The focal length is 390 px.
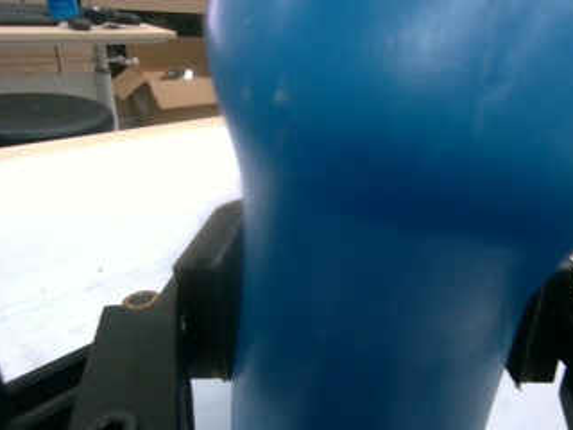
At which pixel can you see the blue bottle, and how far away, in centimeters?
(423, 196), 4.5 centimeters

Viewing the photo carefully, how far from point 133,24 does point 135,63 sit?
0.355m

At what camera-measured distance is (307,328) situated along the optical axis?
61 millimetres

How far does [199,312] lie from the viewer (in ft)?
0.246

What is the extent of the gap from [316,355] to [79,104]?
114.9 cm

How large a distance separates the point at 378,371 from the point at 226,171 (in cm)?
31.9

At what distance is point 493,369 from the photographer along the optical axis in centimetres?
6.7

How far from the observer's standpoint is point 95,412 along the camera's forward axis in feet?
0.163

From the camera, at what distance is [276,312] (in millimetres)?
65

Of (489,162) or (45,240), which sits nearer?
(489,162)

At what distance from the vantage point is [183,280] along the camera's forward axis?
0.240ft

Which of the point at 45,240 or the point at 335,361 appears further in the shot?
the point at 45,240

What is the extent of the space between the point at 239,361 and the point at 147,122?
2492mm

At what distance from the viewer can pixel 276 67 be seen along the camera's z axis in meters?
0.045

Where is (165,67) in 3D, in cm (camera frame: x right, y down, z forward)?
(-74.5, -91.9, 248.2)

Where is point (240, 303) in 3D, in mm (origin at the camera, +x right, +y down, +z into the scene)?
(-9, 18, 81)

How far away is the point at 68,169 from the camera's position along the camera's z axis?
0.347 metres

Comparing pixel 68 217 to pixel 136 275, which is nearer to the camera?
pixel 136 275
